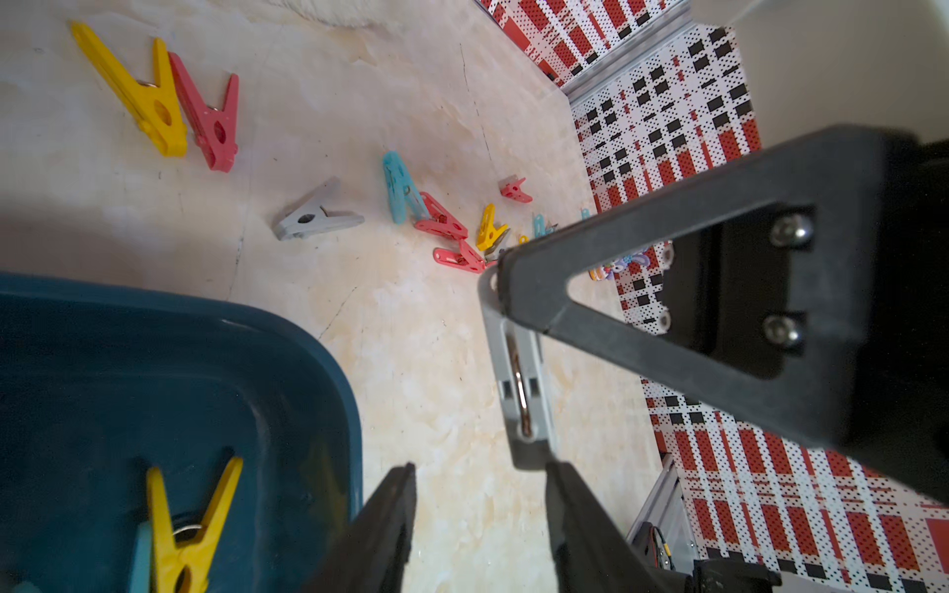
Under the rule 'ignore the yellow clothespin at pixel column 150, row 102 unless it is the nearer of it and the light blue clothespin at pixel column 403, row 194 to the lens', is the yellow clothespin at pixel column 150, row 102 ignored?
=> no
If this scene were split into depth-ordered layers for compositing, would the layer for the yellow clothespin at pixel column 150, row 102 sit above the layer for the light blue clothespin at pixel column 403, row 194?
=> yes
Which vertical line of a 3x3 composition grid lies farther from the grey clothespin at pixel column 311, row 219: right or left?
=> right
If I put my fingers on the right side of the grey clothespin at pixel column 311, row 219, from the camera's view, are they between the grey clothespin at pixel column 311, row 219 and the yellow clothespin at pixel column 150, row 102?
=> no
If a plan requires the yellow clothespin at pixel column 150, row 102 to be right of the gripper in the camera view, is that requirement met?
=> no
